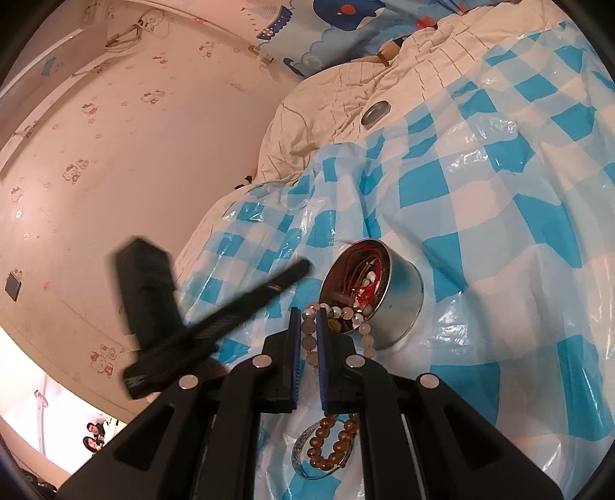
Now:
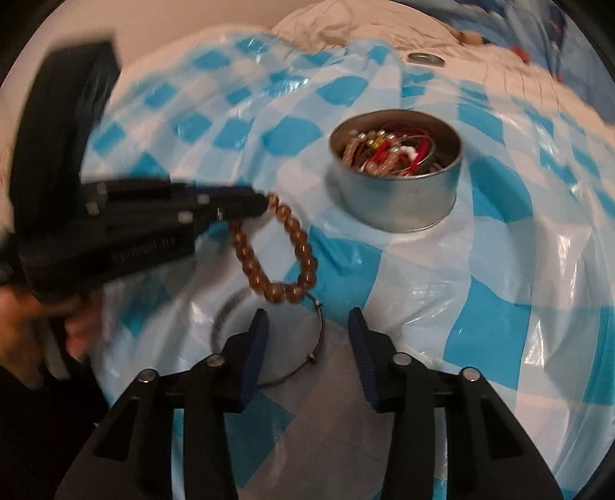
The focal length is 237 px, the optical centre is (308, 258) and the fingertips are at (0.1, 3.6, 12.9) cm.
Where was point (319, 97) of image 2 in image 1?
[311, 247]
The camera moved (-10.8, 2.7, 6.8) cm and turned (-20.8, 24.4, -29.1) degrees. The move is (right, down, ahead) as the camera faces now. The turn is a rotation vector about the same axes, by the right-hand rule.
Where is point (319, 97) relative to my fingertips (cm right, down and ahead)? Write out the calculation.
In image 1: (311, 247)
Lens distortion: noticeable, but triangulation still works here
Without the rotation = (311, 247) rotated by (20.8, -24.4, 29.1) degrees = (234, 128)
Disparity in x = 234 - 319 = -85 px
Pixels from centre = 234 - 308 = -74 px
Depth = (focal length * move right - pixels from centre * move ahead) / disparity = (237 * (-10.8) - (-74) * 6.8) / (-85) = (-2559.6 - (-503.2)) / (-85) = -2056.4 / (-85) = 24.2 cm
Right of the camera ~ 1.3 cm
Down from the camera ~ -19.7 cm
From the fingertips = (right, down, depth) - fingertips = (1.3, -19.7, 24.2) - (0.1, 3.6, 12.9) = (1.2, -23.3, 11.3) cm
Would closing now pinch that exact spot? no
